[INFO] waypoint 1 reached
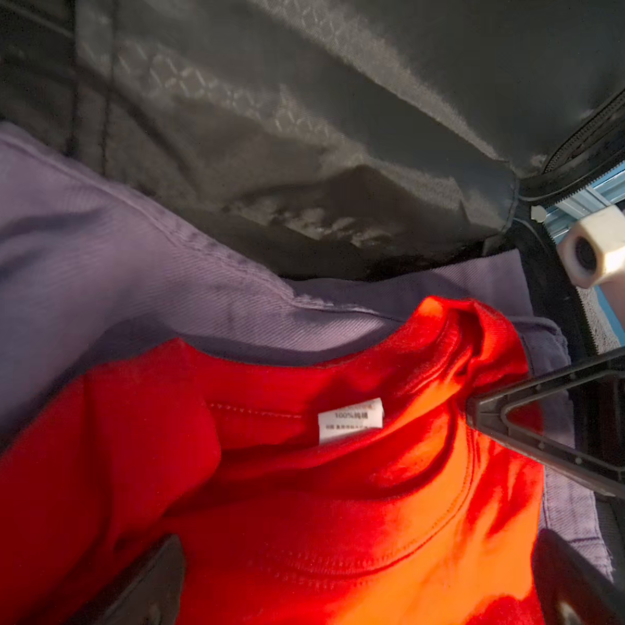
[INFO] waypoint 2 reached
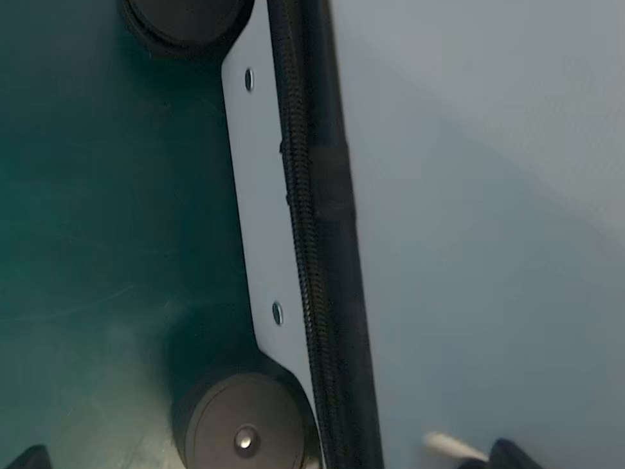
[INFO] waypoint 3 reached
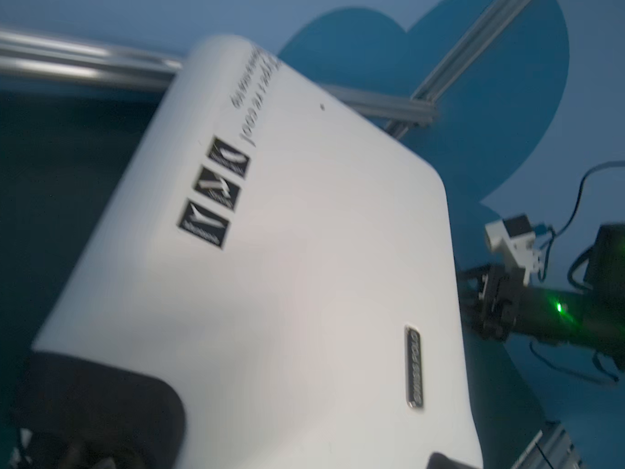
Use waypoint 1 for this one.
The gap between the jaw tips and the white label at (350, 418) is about 2 in.
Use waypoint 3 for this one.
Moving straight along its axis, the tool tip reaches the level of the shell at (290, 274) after 5 in.
